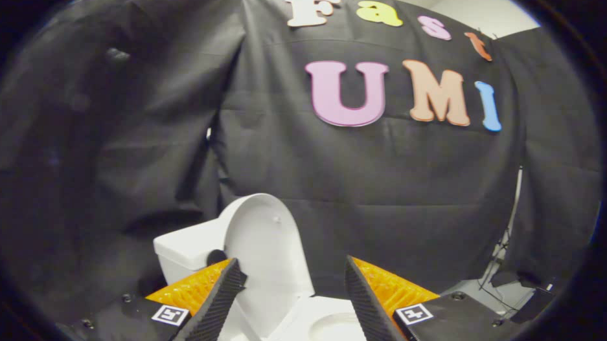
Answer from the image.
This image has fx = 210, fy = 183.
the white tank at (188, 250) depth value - 10.5 inches
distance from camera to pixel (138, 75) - 15.1 inches
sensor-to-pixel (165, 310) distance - 2.2 inches
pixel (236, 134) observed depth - 29.6 inches
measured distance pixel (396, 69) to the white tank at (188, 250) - 35.7 inches
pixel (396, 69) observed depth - 27.1 inches
